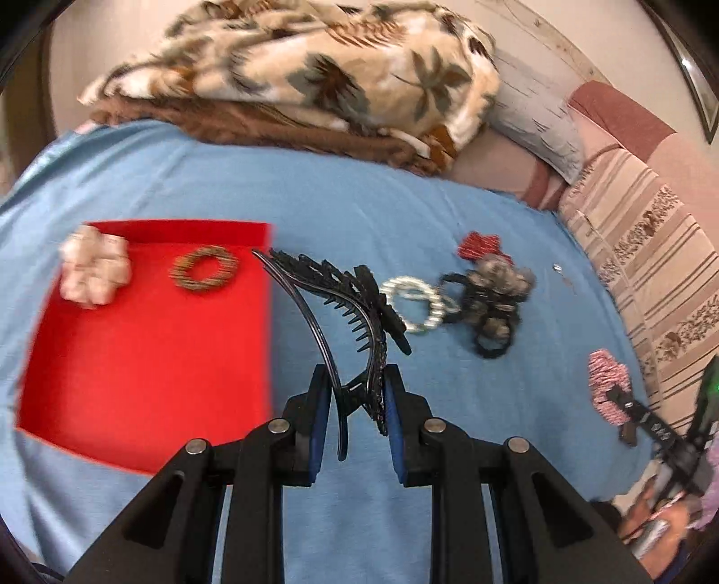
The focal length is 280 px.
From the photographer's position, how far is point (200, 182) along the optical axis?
322mm

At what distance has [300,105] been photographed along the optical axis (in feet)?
1.22

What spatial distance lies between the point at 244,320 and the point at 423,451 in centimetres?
20.1

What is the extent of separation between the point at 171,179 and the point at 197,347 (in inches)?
11.03

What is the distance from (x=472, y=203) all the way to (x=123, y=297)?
0.58 metres

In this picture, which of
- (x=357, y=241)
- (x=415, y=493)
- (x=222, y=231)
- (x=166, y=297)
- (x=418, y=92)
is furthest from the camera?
(x=418, y=92)

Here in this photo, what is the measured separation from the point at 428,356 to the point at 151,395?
25.7cm

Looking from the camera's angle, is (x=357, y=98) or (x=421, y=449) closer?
(x=421, y=449)

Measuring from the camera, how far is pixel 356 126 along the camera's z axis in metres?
0.42

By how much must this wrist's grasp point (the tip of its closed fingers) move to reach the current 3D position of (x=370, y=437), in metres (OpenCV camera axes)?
(0.011, 0.075, 0.073)

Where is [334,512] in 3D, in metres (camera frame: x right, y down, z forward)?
(-0.017, 0.155, 0.159)

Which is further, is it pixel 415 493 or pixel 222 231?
pixel 222 231

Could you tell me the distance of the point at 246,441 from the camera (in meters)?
0.07

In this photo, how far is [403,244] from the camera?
0.35m

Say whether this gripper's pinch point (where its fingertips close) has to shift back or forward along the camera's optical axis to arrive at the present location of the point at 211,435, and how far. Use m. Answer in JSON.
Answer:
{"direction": "forward", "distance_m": 0.036}

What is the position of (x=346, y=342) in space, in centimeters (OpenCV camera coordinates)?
(-1.0, 3.8, 25.1)

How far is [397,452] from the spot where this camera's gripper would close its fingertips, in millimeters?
57

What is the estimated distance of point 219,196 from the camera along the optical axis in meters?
0.32

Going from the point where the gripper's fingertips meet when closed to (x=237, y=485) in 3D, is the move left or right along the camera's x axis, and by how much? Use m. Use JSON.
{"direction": "left", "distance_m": 0.030}

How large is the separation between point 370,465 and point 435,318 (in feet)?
0.54

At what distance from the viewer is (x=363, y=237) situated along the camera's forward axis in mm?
340

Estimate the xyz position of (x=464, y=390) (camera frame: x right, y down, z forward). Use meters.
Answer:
(0.109, 0.090, 0.254)

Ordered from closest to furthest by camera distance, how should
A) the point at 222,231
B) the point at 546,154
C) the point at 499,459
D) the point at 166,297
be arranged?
the point at 499,459 < the point at 166,297 < the point at 222,231 < the point at 546,154

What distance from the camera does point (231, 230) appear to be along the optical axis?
0.26m

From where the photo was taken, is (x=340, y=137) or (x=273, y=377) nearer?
(x=273, y=377)

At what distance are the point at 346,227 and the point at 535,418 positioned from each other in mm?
333

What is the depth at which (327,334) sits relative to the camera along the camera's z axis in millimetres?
251
